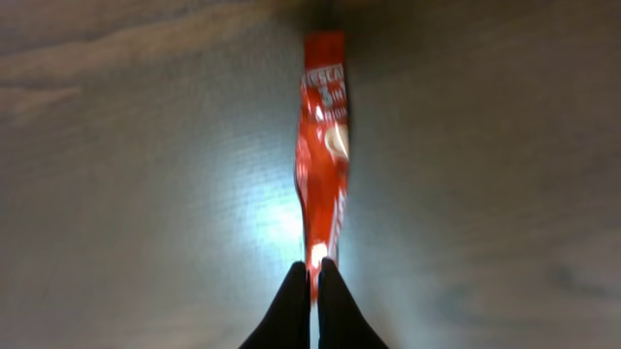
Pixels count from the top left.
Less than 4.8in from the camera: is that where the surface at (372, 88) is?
No
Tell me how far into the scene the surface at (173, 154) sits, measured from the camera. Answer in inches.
7.0in
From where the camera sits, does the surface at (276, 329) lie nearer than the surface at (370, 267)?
Yes
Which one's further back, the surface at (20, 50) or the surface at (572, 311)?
The surface at (572, 311)
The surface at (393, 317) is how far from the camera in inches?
8.6in
